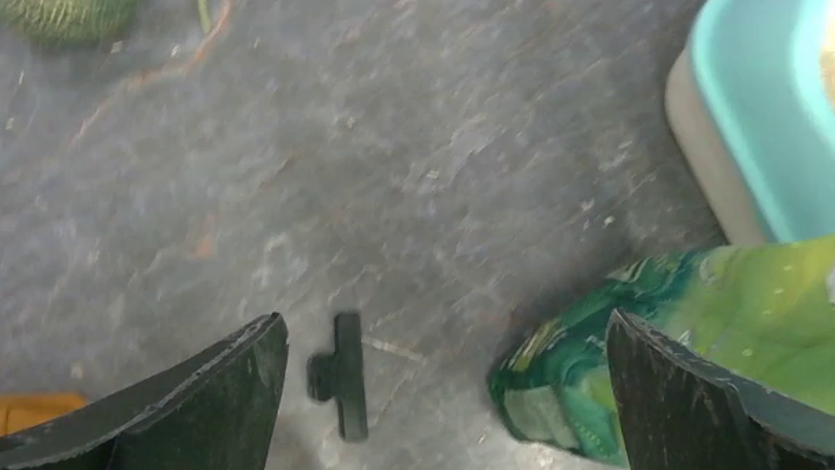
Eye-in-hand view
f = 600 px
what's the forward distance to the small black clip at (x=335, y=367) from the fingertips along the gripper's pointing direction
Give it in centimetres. 15.1 centimetres.
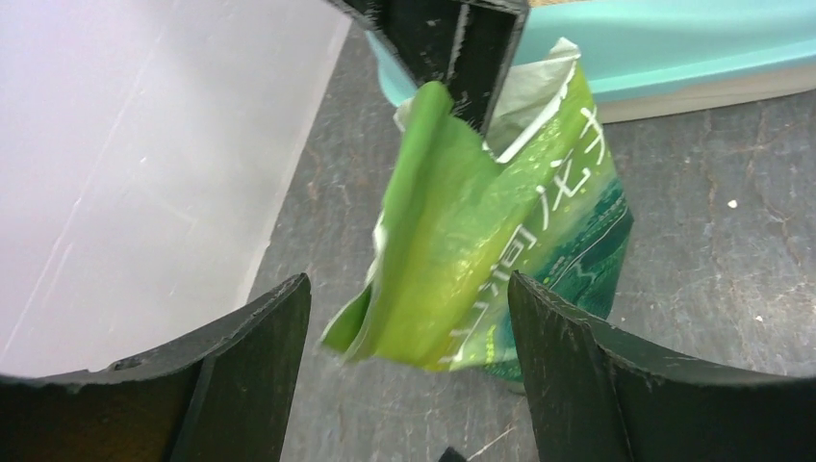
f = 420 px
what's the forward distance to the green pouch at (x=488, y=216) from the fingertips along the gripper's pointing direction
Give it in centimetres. 6.5 centimetres.
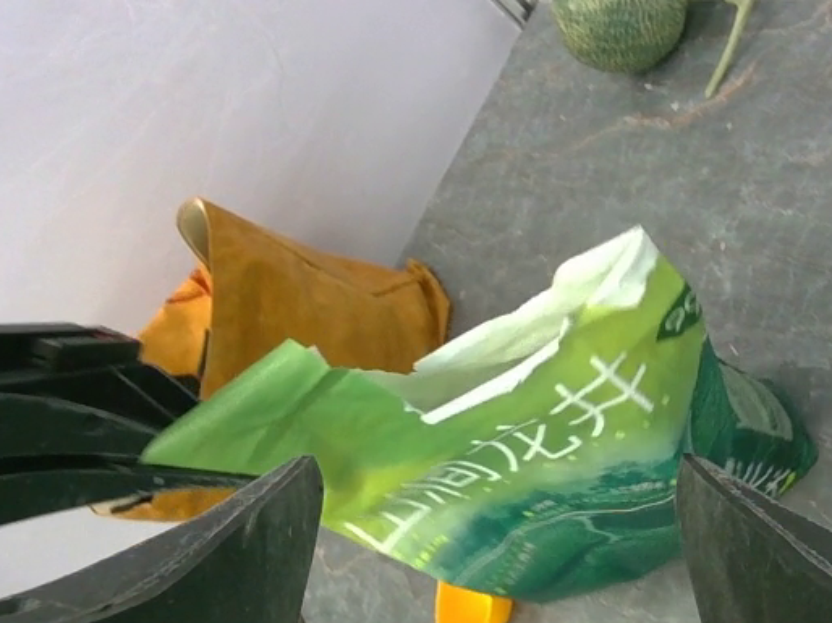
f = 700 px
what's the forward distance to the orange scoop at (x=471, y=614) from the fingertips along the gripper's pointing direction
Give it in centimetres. 12.1 centimetres.
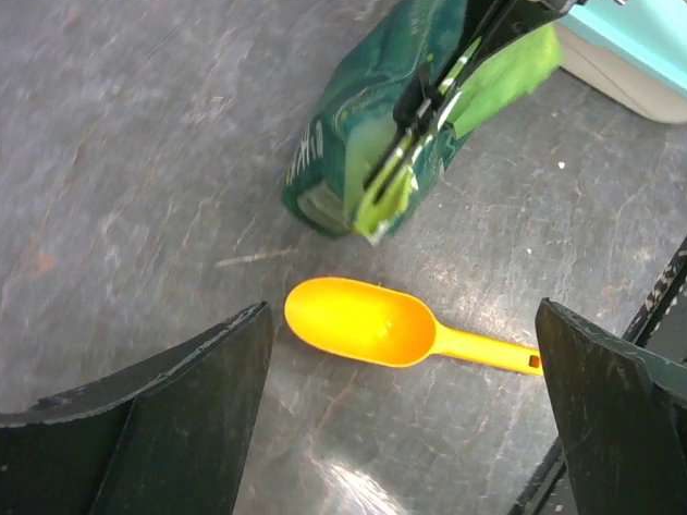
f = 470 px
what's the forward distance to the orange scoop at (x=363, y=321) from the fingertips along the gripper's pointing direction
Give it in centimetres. 12.6 centimetres.
